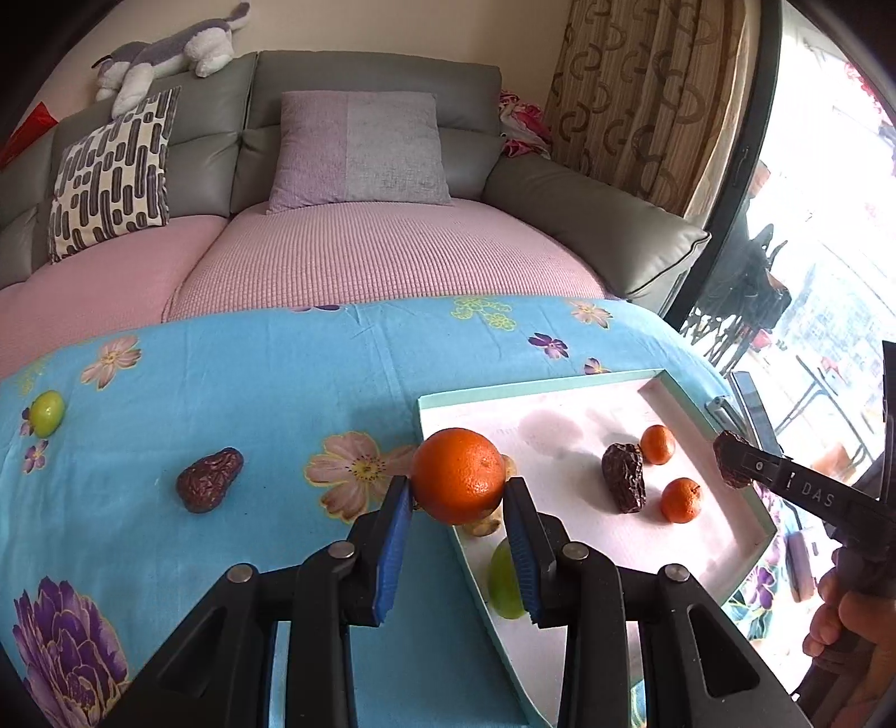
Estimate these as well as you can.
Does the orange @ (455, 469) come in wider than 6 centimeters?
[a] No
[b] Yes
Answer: a
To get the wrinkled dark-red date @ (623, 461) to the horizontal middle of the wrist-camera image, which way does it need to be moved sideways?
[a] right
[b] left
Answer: b
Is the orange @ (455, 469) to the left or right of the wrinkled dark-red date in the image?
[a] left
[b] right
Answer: a
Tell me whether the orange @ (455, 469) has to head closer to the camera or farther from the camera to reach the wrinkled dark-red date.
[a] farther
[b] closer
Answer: a
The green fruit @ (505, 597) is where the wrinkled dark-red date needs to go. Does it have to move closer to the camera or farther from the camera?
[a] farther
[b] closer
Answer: b
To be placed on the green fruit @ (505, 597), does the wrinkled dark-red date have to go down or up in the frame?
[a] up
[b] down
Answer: b
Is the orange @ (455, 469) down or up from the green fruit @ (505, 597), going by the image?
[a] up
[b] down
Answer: a
